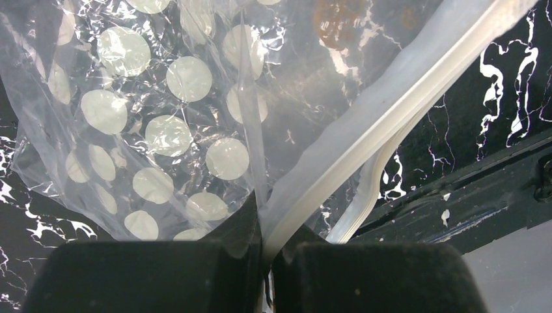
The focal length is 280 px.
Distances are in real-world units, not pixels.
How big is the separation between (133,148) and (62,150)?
0.060m

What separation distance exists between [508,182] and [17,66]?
528 millimetres

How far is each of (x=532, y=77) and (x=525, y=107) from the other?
0.110 ft

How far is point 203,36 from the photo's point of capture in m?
0.223

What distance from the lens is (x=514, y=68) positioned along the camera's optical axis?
0.949ft

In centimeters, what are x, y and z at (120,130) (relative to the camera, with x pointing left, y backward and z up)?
(12.7, -23.5, 2.4)

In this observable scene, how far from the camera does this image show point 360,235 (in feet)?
1.160

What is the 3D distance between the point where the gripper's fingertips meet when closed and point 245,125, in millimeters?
117

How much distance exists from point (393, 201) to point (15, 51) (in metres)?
0.385

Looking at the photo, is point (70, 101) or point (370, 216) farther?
point (370, 216)

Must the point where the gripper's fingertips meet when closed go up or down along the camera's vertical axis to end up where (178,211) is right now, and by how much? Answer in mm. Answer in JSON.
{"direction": "down", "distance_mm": 34}

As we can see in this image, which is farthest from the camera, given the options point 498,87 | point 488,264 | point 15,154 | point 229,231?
point 488,264

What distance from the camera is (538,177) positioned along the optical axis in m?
0.363

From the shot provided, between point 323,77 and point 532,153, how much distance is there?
0.977ft

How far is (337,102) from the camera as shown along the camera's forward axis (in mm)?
262

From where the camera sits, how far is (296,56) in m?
0.244

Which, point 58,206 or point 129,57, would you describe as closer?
point 129,57

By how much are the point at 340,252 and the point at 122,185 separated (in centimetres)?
26.6

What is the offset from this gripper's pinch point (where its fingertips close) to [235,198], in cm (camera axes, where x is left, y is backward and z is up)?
(3.3, -12.9, -2.1)

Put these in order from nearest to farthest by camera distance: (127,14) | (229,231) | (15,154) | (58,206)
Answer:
(229,231) → (127,14) → (15,154) → (58,206)

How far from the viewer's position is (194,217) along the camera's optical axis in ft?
0.926

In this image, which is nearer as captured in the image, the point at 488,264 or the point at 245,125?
the point at 245,125

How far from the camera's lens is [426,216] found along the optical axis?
35.9cm

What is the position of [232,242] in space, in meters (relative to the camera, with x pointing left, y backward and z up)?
(0.011, -0.077, -0.023)

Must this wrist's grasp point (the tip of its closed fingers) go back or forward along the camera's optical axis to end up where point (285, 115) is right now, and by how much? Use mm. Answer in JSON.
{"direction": "forward", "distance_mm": 111}

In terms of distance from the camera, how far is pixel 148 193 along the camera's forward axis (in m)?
0.263

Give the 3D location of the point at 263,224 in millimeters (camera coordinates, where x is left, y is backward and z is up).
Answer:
(2, -95, -22)
